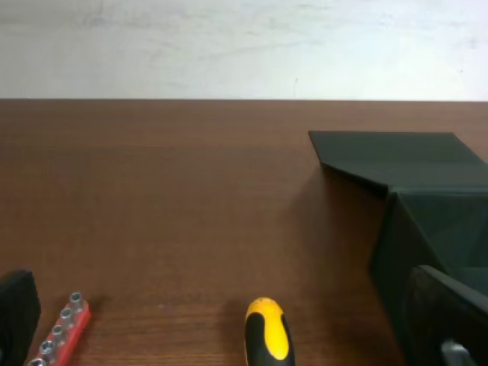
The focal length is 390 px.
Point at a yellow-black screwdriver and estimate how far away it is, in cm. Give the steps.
Pixel: (266, 343)
Edges: (245, 331), (289, 331)
Apparent size = 289 − 245 = 44 px
Actual size ≈ 2.8 cm
Distance from the camera = focal length × actual size ÷ apparent size = 390 × 2.8 ÷ 44 = 24.8 cm
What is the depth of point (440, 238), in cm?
30.6
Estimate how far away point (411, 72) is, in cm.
62.2
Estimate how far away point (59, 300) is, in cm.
29.3
